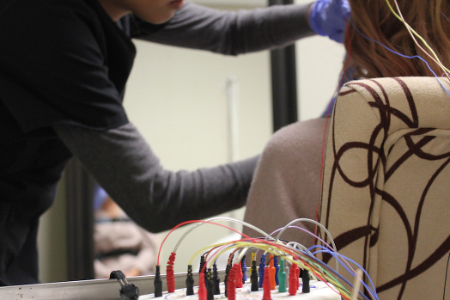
If you measured from the camera, would the green electrode connector at (282, 277) or the surface at (379, 49) be closer? -> the green electrode connector at (282, 277)
What's the camera's distance to the surface at (418, 94)? -> 29.6 inches
I'd like the distance from the camera to the red electrode connector at (232, 284). -> 26.4 inches
In this picture, how far from the camera is the surface at (449, 295)? -> 32.6 inches
Tell me the distance from the viewpoint to the surface at (319, 281). -> 29.8 inches
